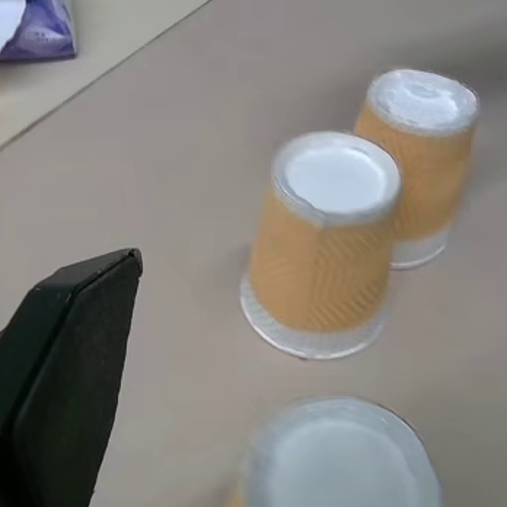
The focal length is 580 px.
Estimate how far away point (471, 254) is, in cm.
31.1
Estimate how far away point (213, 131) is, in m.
0.371
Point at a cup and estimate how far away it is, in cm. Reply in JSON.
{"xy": [315, 283], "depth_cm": 23.6}
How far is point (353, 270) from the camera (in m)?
0.235
